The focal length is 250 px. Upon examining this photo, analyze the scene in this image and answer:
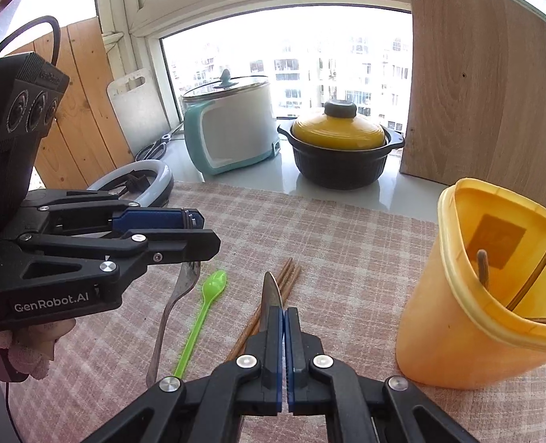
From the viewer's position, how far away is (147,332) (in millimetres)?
219

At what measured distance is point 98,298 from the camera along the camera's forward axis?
2.86 inches

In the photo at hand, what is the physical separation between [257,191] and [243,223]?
0.074 metres

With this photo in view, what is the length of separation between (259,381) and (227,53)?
25.40 inches

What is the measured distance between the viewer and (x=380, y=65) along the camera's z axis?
1.291 feet

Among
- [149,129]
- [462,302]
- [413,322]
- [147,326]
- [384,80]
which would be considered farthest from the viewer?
[149,129]

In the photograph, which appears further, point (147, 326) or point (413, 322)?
point (147, 326)

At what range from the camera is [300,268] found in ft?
0.859

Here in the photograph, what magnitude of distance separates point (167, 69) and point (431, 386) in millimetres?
836

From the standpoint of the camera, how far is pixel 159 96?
22.74 inches

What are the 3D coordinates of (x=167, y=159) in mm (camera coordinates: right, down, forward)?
(-250, -154, 536)

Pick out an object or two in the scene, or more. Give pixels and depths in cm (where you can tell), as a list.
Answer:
- yellow plastic tub (491,290)
- green plastic spoon (201,313): 23.1 cm
- fork (168,313)

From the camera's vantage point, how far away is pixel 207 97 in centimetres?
34.8

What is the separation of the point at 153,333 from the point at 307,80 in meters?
0.548

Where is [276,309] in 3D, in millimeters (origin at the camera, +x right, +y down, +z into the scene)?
(1, 42, 114)

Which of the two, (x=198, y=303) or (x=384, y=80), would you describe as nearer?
(x=198, y=303)

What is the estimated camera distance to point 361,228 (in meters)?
0.297

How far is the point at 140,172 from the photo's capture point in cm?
46.5
